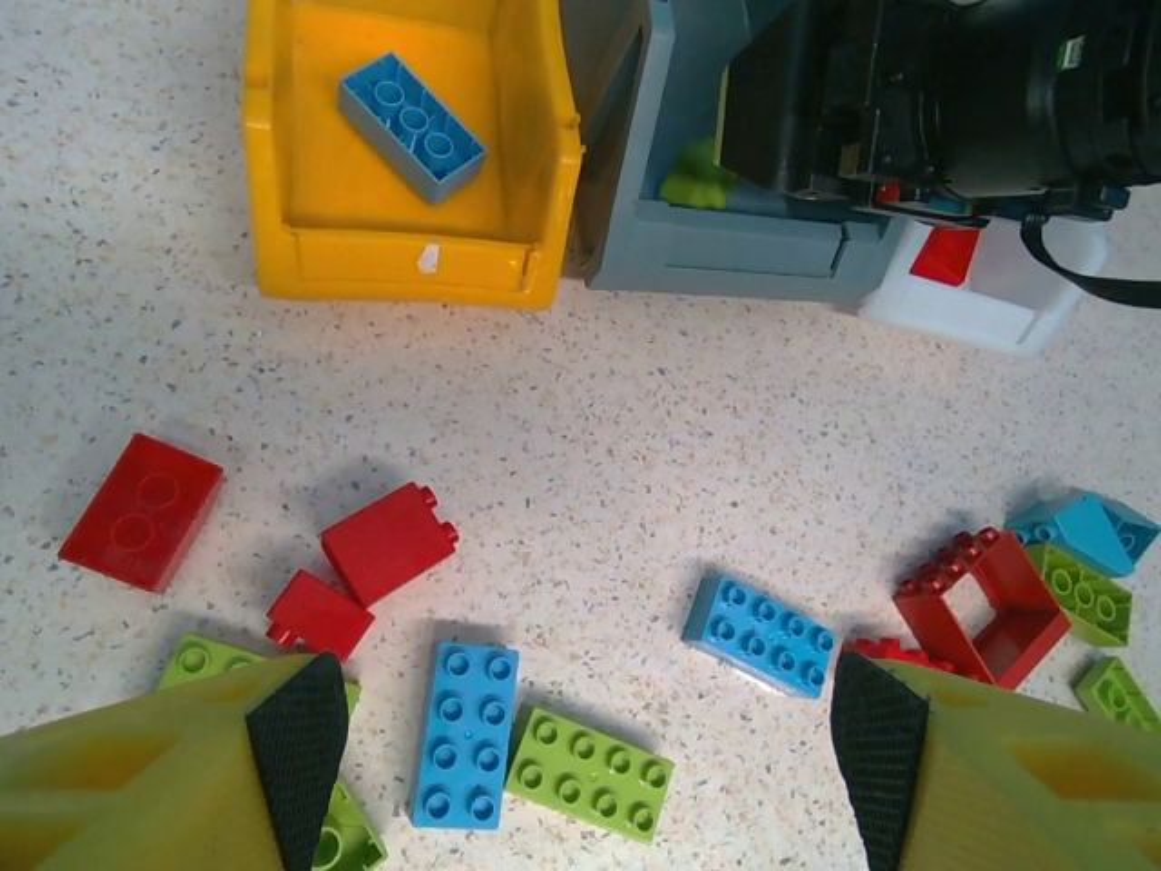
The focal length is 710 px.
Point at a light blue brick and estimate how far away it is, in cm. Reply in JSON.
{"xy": [405, 122], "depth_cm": 32.0}
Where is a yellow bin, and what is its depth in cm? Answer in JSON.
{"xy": [300, 53], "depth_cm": 33.0}
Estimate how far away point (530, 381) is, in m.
0.33
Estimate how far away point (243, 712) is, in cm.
7.2
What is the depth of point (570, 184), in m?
0.28
